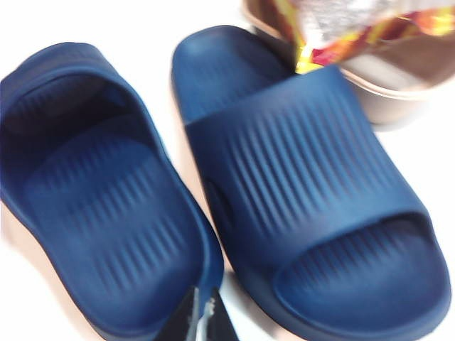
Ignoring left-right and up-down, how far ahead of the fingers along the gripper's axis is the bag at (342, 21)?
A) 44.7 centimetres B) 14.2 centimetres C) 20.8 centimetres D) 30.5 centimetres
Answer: B
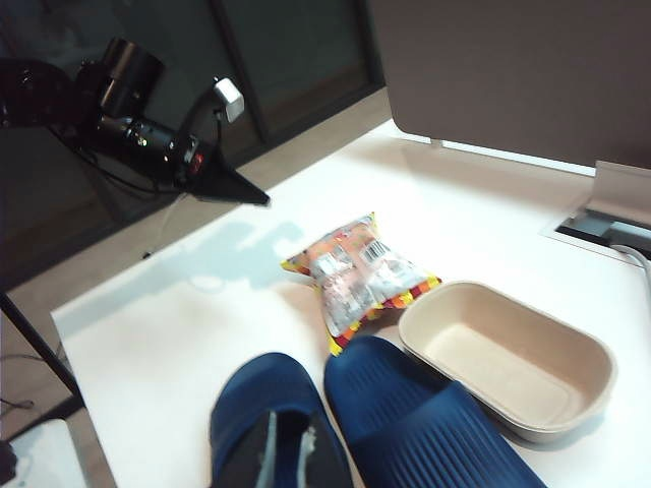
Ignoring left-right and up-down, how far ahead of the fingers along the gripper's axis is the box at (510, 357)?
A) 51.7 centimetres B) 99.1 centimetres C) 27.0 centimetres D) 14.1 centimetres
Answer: C
